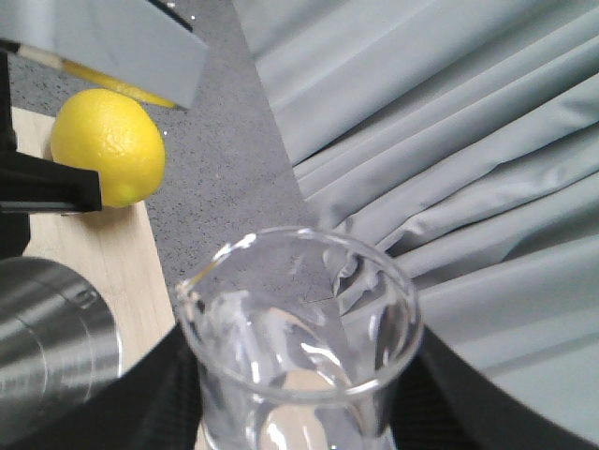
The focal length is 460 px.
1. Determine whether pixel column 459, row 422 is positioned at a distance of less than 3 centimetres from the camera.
no
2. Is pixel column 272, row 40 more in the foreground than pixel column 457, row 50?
no
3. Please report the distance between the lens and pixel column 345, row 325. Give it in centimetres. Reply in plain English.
12.7 centimetres from the camera.
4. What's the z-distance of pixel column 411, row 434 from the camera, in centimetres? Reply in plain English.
I'd estimate 9.4 centimetres.
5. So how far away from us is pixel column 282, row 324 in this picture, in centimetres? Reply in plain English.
Pixel column 282, row 324 sits about 13.1 centimetres away.
